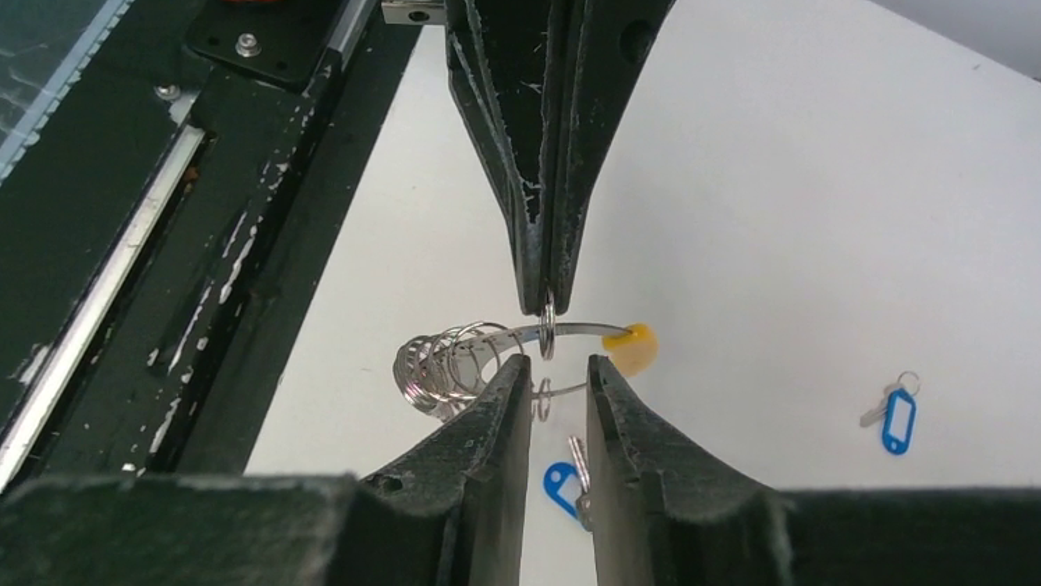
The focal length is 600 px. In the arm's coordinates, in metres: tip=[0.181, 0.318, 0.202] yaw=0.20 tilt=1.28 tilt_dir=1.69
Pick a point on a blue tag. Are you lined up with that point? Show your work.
Blue tag: pixel (901, 404)
Going straight down, the gripper lands at: (459, 458)
Gap right in the picture ≈ 0.314 m
Gap up in the picture ≈ 0.049 m
Picture right, in the arm's axes = (cos(yaw), sin(yaw)) = (cos(0.20), sin(0.20)) = (0.980, 0.199)
Picture up, in the arm's axes = (-sin(yaw), cos(yaw)) = (-0.199, 0.980)
Move = gap right × picture right + gap up × picture up = 0.314 × (0.980, 0.199) + 0.049 × (-0.199, 0.980) = (0.298, 0.111) m
New position = tip + move = (0.181, 0.318) + (0.298, 0.111) = (0.479, 0.429) m
Length of the move = √(0.298² + 0.111²) = 0.318 m
Lined up (within 0.02 m)? 0.318 ≥ 0.02, so no
